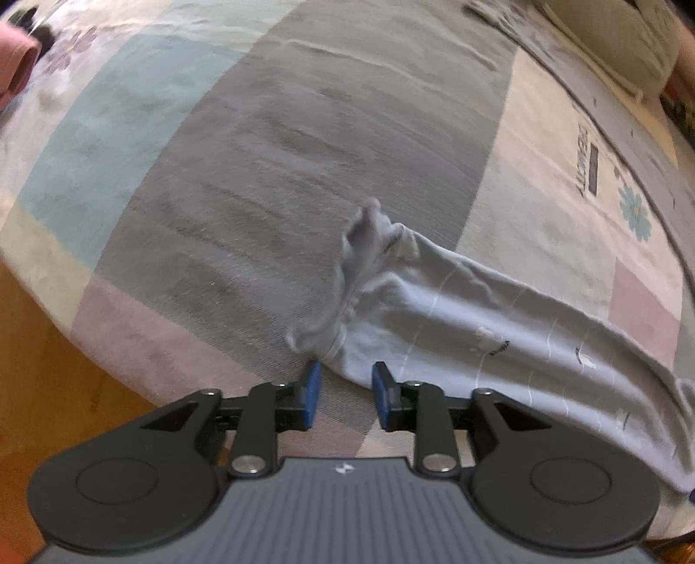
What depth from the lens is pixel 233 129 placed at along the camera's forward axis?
0.697ft

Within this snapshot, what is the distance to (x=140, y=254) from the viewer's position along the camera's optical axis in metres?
0.196

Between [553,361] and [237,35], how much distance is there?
39.9 cm

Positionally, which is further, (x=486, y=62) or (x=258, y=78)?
(x=486, y=62)

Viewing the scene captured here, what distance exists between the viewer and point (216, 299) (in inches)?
7.77

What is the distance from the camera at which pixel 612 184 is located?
24.7cm

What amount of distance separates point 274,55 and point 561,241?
0.963ft

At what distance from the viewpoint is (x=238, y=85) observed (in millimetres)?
218

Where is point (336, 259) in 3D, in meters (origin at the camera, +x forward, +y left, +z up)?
(0.204, 0.004, 0.020)

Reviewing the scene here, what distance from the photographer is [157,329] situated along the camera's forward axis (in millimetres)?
192

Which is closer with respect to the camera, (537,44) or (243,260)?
(243,260)

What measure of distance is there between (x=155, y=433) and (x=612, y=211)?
386 millimetres

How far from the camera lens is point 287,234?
0.673 ft

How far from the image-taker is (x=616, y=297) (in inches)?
8.89

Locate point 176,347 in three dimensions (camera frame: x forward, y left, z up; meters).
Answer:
(0.191, 0.110, -0.037)

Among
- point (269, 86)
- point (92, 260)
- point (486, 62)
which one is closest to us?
point (92, 260)

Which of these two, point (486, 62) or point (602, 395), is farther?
point (486, 62)

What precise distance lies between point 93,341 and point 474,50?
43.4 cm

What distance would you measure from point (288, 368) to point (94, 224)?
0.624ft

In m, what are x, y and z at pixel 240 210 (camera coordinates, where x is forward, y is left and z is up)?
(0.205, 0.069, 0.054)

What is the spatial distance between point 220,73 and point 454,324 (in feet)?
0.904

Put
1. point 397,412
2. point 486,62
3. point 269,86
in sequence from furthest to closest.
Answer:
point 486,62
point 269,86
point 397,412

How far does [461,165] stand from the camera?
0.729 ft
